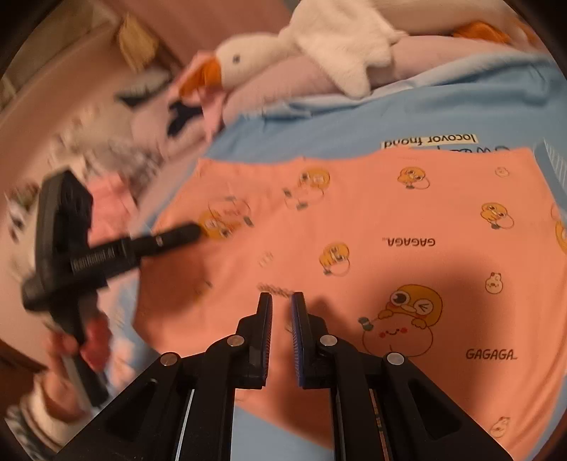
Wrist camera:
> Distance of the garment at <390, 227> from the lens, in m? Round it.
roughly 0.15 m
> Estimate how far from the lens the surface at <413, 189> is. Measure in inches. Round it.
roughly 6 in
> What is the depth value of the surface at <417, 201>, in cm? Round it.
roughly 15 cm
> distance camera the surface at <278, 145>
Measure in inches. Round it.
roughly 12 in
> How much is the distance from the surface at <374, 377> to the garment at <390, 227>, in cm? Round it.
roughly 11 cm
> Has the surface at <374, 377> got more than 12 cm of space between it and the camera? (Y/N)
N
